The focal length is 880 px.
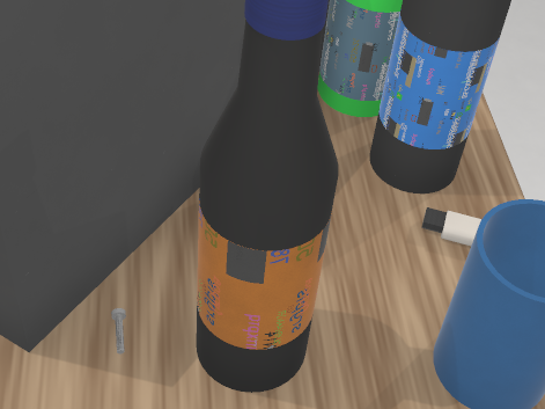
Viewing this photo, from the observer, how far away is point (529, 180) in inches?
71.88

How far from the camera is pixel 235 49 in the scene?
51.6 centimetres

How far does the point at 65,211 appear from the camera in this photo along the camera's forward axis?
43.7cm

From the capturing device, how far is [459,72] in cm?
49.9

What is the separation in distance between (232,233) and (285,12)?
10.7cm

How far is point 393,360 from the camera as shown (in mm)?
481

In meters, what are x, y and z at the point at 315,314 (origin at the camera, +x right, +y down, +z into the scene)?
(0.024, 0.063, 0.499)

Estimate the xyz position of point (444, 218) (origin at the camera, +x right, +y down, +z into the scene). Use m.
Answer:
(0.108, 0.009, 0.545)

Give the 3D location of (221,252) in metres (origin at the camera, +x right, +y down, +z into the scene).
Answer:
(-0.022, 0.021, 0.388)

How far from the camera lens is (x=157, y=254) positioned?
20.49 inches

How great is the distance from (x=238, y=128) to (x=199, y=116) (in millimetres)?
169

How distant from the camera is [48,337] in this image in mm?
476

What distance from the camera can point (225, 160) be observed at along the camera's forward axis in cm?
35.9

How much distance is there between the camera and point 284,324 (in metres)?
0.422
